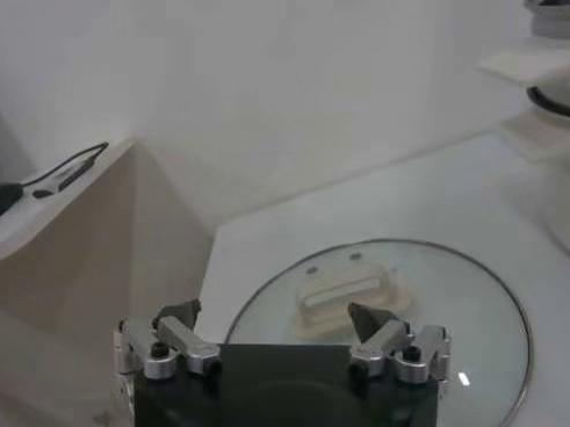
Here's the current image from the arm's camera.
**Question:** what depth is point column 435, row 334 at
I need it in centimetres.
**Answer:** 17.3 centimeters

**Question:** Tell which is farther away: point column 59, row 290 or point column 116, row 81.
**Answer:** Point column 59, row 290

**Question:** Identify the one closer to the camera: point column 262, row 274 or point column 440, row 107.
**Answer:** Point column 262, row 274

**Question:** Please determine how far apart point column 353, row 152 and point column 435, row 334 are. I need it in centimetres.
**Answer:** 49.8 centimeters

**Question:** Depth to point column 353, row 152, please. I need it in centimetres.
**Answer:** 64.4 centimeters

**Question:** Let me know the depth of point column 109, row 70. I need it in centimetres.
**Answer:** 58.8 centimeters

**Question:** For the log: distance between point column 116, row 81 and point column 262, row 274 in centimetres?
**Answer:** 38.8 centimeters

